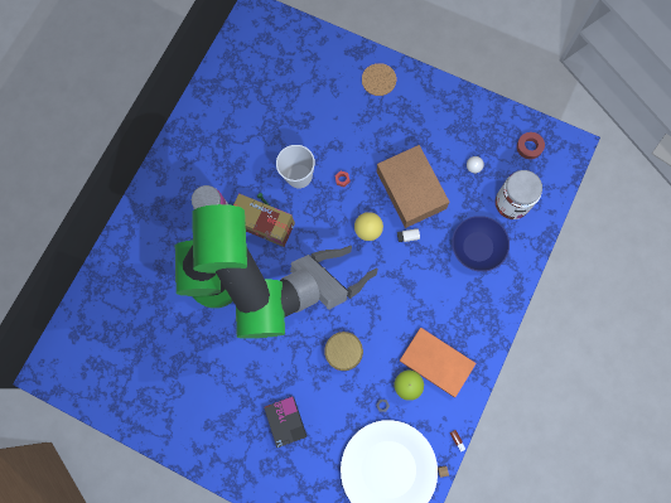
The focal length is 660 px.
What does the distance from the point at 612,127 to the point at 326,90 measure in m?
1.148

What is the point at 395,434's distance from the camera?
56.94 inches

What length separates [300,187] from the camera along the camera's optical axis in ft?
5.156

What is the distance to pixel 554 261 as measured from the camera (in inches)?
84.97

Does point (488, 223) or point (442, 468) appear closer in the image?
point (442, 468)

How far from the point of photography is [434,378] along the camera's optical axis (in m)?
1.454

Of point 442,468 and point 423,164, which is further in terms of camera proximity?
point 423,164

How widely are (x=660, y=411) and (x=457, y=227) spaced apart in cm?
105.5

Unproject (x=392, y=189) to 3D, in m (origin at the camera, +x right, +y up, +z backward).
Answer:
(0.131, 0.142, -1.512)

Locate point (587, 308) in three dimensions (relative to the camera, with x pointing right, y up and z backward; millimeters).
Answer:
(809, -182, -2122)

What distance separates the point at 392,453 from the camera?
1.444m

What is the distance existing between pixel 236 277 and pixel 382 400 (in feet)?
1.616

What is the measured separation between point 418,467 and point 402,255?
46.8cm

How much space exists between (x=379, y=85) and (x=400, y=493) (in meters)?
0.953

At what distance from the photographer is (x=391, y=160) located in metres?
1.527

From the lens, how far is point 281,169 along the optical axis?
1.539m

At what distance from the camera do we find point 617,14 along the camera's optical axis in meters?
1.902

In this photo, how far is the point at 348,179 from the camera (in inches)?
61.72

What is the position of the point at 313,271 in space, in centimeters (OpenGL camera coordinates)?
(-4.5, -4.1, -134.7)

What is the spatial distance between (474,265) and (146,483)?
49.58 inches
